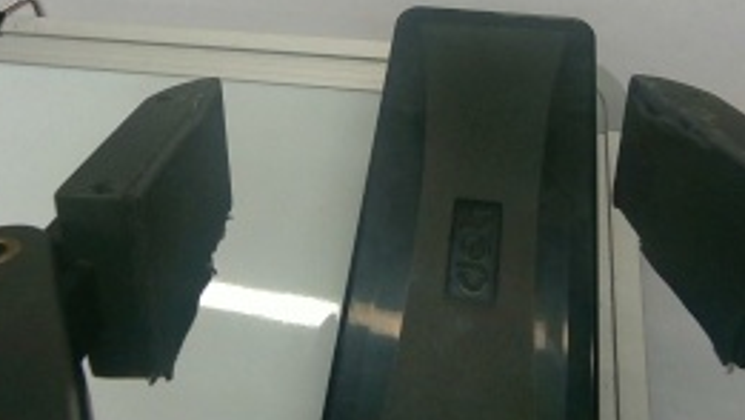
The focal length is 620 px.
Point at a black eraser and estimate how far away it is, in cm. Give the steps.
Location: (480, 241)
Endpoints: (355, 238), (597, 238)
Span in the image = 597 - 355 = 242 px
True span ≈ 5.0 cm
Distance = focal length * true span / span in the image = 620 * 5.0 / 242 = 12.8 cm
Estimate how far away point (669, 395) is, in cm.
14.2
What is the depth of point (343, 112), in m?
0.181
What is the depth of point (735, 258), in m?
0.078
